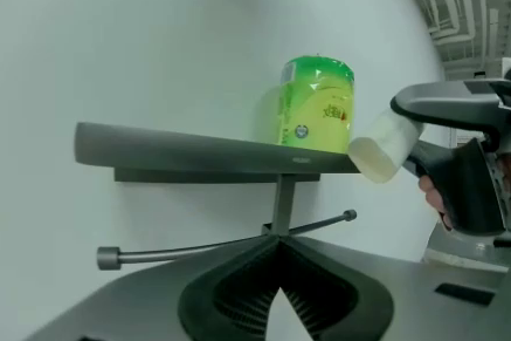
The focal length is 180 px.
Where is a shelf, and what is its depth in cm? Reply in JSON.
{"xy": [175, 150], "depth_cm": 8.2}
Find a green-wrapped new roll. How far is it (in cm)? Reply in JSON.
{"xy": [317, 103], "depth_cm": 16.8}
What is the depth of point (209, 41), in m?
0.169
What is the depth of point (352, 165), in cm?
17.5
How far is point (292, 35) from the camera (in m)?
0.234
